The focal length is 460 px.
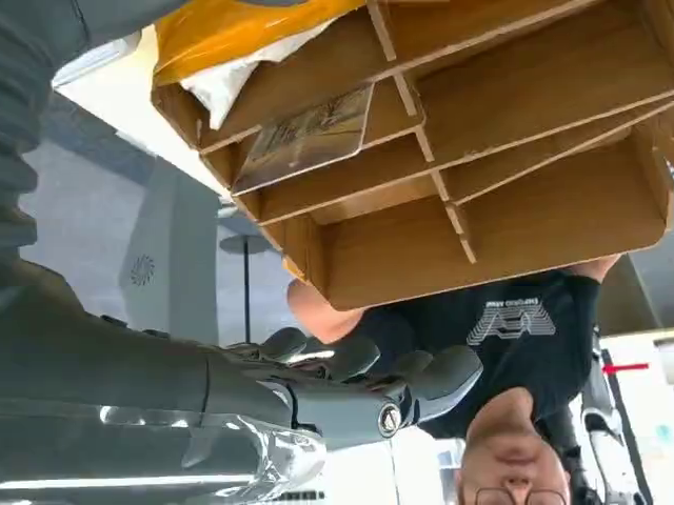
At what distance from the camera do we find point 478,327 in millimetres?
811

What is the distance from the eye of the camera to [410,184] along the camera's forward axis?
0.290m

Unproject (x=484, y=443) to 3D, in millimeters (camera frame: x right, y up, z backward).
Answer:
(245, -316, -745)

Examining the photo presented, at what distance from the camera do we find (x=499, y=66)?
0.723 feet

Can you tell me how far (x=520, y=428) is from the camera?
753 millimetres

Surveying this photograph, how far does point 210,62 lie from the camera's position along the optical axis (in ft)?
0.620

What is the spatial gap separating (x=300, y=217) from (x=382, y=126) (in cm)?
11.0

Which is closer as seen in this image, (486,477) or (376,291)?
(376,291)

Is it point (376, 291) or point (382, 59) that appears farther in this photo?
point (376, 291)

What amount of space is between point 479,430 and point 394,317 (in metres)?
0.244

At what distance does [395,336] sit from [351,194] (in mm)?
548

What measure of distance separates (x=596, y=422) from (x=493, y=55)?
1.704m

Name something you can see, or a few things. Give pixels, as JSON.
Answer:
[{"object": "card", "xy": [304, 137]}]

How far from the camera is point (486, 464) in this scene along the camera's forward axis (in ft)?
2.372

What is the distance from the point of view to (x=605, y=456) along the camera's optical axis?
152.1cm

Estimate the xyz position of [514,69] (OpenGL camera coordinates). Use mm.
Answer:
(85, 87, -216)

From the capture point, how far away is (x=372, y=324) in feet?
2.442

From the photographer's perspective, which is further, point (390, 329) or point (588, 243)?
point (390, 329)
